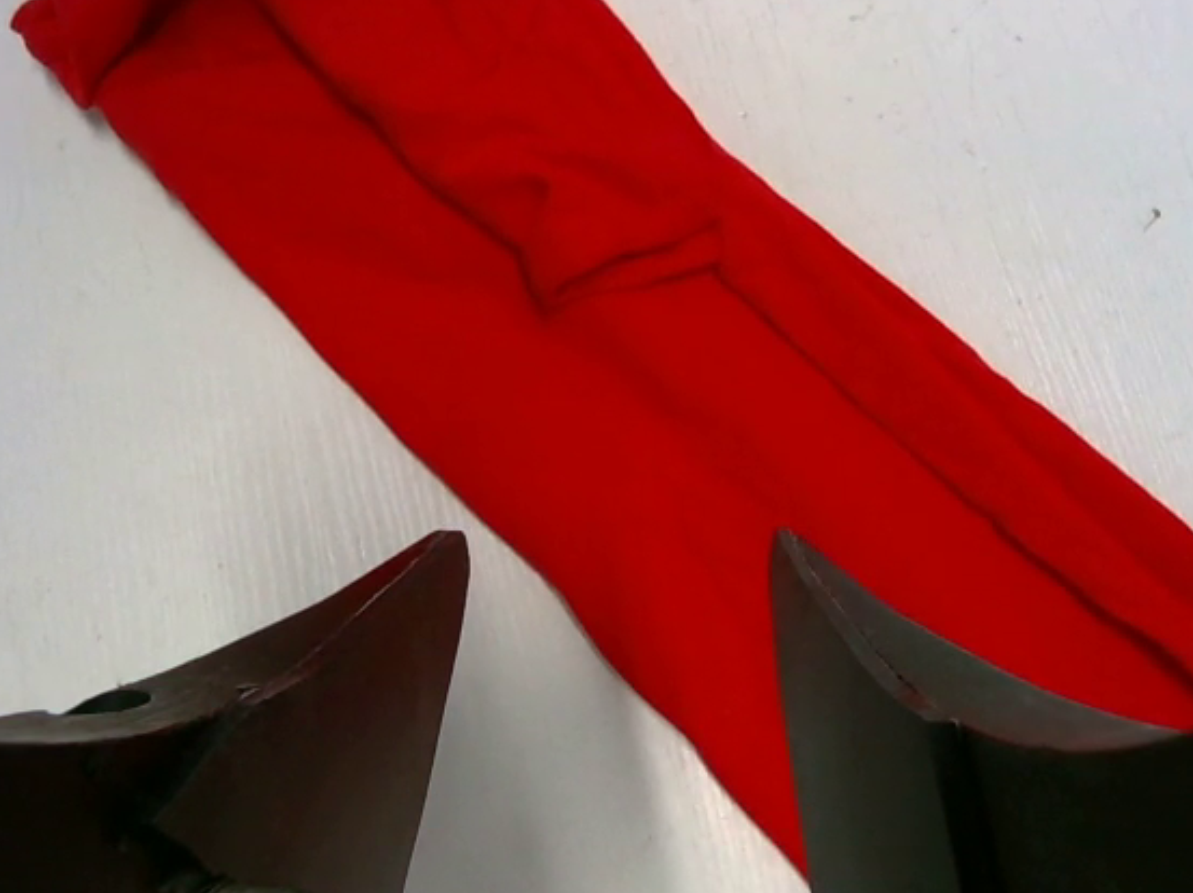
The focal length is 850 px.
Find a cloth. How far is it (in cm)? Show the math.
Pixel: (428, 141)
Edge pixels: (508, 541), (799, 214)
Apparent size = sqrt((799 - 508)**2 + (541 - 214)**2) = 438 px
Actual size ~ 14.9 cm
Depth = focal length * actual size / apparent size = 850 * 14.9 / 438 = 28.9 cm
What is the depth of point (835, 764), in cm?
10.1
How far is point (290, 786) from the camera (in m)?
0.079
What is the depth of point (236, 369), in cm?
29.8
